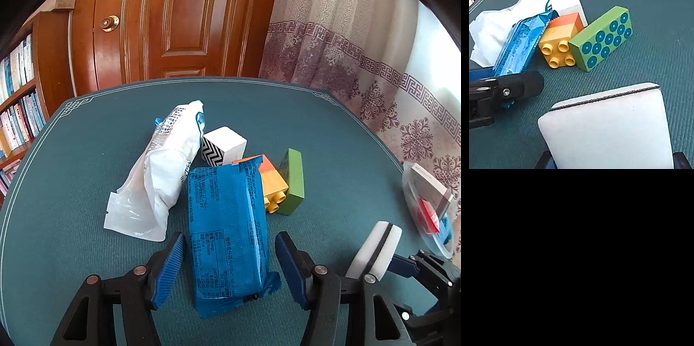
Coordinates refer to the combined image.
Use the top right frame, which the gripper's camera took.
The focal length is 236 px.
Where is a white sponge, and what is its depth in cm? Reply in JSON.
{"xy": [607, 137], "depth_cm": 10.5}
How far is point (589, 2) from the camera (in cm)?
28.7
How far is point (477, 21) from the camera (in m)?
0.21
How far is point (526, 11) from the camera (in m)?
0.23
